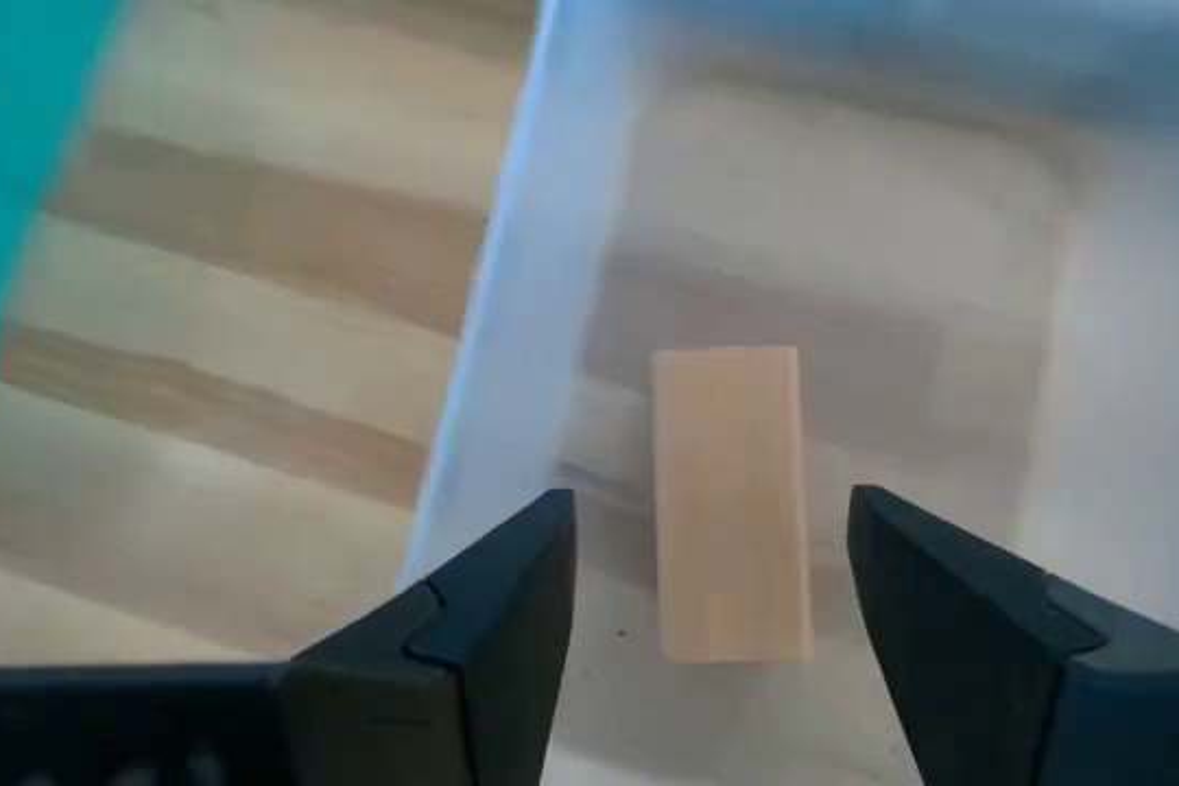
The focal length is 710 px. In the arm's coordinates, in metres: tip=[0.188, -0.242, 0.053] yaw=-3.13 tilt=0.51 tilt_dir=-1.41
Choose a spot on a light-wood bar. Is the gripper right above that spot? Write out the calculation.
Light-wood bar: at (725, 505)
Going straight down, the gripper lands at: (719, 510)
Gap right in the image: about 0.001 m
Gap up in the image: about 0.001 m
Image right, in the arm's axes = (cos(yaw), sin(yaw)) = (cos(-3.13), sin(-3.13)) = (-1.000, -0.012)
Image up, in the arm's axes = (-sin(yaw), cos(yaw)) = (0.012, -1.000)
Move = gap right * image right + gap up * image up = 0.001 * (-1.000, -0.012) + 0.001 * (0.012, -1.000) = (-0.001, -0.001) m
New position = tip + move = (0.188, -0.242) + (-0.001, -0.001) = (0.187, -0.243) m
Length of the move = sqrt((-0.001)^2 + (-0.001)^2) = 0.001 m
Lined up (within 0.02 m)? 0.001 < 0.02, so yes
